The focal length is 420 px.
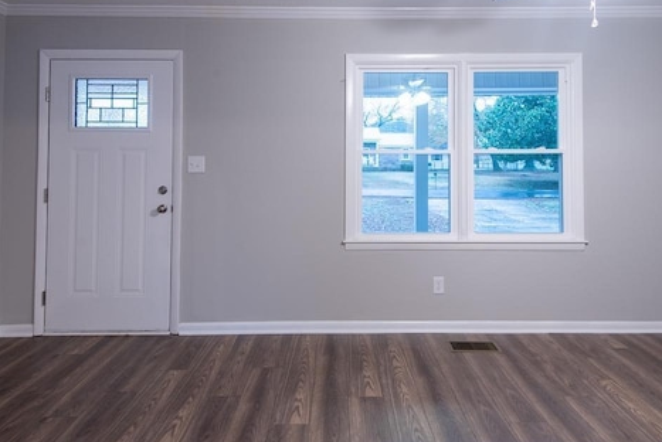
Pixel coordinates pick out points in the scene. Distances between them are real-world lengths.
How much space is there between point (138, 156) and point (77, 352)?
1418 millimetres

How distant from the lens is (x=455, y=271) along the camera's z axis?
3.26 m

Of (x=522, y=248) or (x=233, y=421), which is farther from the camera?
(x=522, y=248)

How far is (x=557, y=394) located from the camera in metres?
2.38

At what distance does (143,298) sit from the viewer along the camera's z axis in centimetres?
327

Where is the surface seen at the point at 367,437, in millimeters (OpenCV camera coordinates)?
(171, 986, 2024)

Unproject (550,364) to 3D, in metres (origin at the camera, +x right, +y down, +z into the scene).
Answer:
(1.39, 0.90, 2.73)

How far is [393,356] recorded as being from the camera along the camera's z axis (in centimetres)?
287

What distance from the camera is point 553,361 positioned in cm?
277

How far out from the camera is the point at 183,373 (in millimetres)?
2668

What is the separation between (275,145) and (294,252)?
32.7 inches

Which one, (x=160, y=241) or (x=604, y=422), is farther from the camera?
(x=160, y=241)

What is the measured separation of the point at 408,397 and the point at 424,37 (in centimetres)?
249

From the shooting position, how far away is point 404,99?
3251 millimetres

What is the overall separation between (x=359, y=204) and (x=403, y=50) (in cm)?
123

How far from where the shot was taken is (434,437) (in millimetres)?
2019

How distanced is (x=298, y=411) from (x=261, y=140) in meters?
1.88

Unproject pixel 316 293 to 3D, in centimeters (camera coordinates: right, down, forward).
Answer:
(-11, 55, 328)

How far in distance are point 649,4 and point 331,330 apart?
132 inches

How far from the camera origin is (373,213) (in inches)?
131
